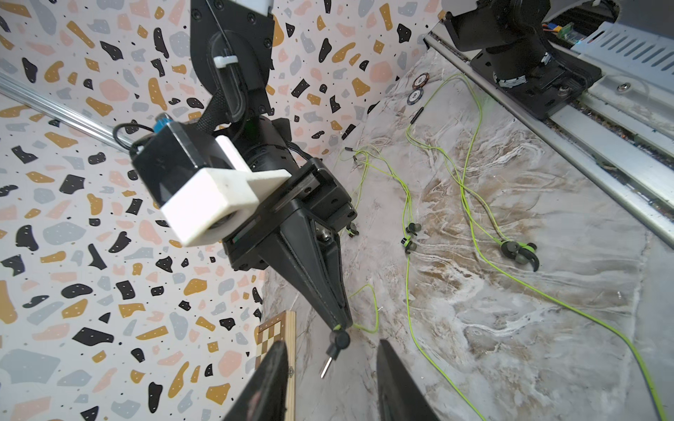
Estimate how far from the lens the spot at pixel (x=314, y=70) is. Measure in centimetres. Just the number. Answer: 64.0
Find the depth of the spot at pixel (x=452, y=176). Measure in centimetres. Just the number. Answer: 39.2
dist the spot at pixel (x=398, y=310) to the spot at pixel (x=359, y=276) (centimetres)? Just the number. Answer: 10.7
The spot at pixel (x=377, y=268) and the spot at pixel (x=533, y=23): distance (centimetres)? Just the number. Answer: 37.5
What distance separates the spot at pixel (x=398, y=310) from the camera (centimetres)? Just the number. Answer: 37.3
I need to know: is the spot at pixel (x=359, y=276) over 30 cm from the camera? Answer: Yes
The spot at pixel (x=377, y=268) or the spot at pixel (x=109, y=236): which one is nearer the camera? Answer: spot at pixel (x=377, y=268)
